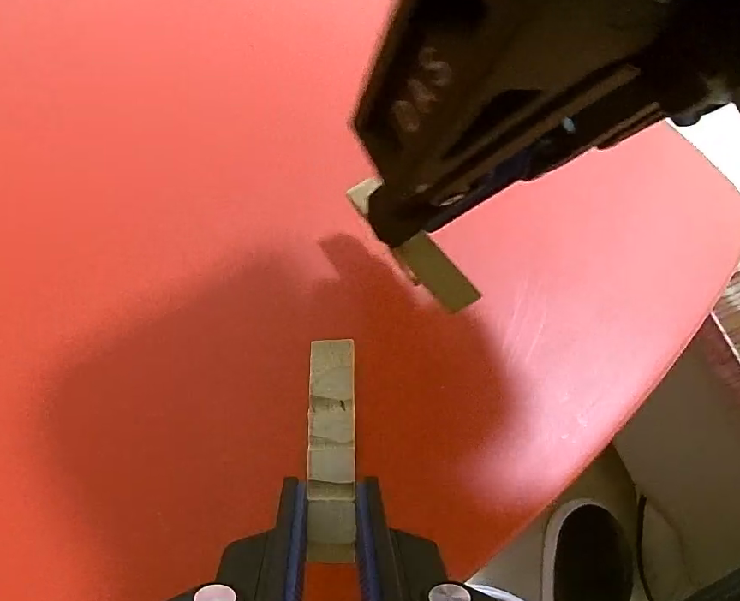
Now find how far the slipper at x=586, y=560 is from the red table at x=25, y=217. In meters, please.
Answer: 0.644 m.
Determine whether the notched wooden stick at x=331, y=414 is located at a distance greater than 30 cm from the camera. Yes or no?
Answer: No.
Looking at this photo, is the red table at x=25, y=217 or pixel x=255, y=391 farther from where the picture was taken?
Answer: The red table at x=25, y=217.
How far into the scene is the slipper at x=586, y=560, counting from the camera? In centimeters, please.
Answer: 54.3 cm.
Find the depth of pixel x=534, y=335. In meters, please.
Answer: 0.182 m.
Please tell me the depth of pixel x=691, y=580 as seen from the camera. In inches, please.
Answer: 18.1 in.
